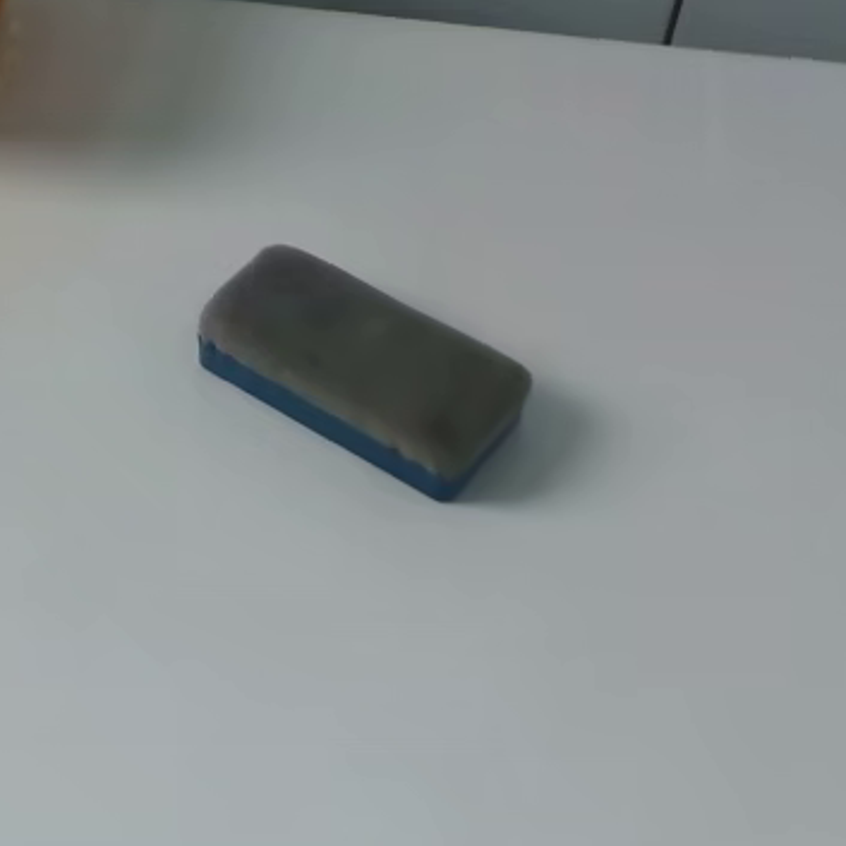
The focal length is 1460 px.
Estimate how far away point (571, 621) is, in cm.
45.7
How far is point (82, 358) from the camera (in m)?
0.52
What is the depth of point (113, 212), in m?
0.57
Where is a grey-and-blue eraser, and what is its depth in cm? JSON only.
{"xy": [360, 370], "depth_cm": 48.3}
